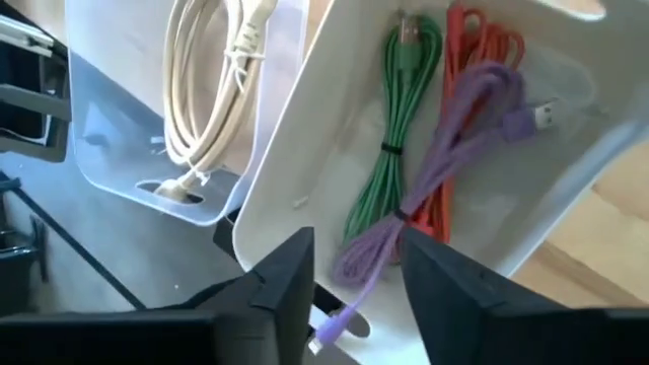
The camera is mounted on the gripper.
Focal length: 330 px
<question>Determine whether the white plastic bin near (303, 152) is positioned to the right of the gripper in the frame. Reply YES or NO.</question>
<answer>NO</answer>
